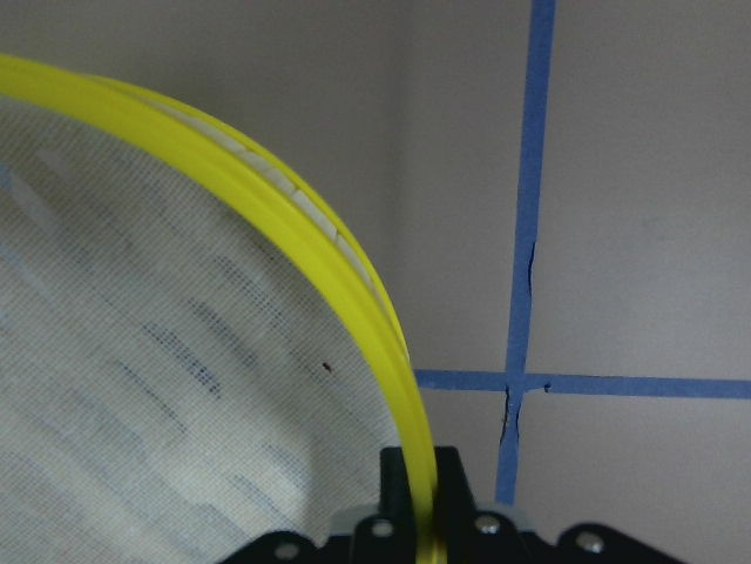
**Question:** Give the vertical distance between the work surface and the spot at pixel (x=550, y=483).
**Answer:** It's 0.0 cm up.

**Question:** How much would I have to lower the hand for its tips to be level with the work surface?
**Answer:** The drop is 10.4 cm.

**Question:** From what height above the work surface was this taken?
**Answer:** It's 24.6 cm up.

